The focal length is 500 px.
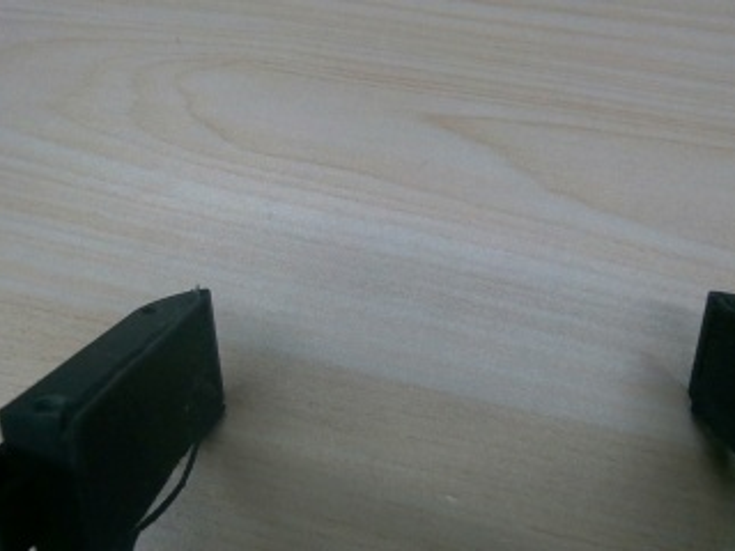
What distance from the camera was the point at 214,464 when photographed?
0.096 metres

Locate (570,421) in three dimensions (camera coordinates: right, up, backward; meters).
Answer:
(0.040, -0.028, -0.094)

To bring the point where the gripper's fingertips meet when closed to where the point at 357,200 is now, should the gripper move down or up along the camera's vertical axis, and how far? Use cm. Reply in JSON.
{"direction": "up", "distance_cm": 2.4}

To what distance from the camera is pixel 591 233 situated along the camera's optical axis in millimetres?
112

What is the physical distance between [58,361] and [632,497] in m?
0.115

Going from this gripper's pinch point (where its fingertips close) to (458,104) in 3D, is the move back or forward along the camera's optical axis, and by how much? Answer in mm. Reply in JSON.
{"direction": "forward", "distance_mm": 21}

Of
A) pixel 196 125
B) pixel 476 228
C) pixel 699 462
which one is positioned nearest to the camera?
pixel 699 462

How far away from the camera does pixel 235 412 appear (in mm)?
100

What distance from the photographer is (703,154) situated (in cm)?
12.0

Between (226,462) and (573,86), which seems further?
(573,86)

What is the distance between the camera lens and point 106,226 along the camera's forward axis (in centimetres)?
12.3

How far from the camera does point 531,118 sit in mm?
129

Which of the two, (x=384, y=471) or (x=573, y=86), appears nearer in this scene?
(x=384, y=471)

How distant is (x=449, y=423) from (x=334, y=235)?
49 millimetres

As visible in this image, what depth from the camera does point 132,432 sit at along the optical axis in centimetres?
6.4

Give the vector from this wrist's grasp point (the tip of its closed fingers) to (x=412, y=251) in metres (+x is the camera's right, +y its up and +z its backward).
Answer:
(-0.008, 0.012, -0.002)

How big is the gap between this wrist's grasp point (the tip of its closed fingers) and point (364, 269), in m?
0.021

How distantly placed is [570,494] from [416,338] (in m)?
0.041

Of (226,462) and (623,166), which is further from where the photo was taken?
(623,166)

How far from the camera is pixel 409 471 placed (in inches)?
3.63

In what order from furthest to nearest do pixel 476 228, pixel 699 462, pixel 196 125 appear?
pixel 196 125 → pixel 476 228 → pixel 699 462

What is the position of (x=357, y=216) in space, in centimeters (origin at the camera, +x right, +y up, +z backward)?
(-0.2, 1.4, -11.9)

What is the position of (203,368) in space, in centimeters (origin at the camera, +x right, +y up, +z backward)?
(-2.5, -1.5, -8.1)

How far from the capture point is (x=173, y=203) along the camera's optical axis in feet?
0.409

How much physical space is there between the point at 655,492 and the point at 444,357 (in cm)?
4.6

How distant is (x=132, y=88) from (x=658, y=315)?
0.147 meters

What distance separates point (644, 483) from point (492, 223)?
6.1cm
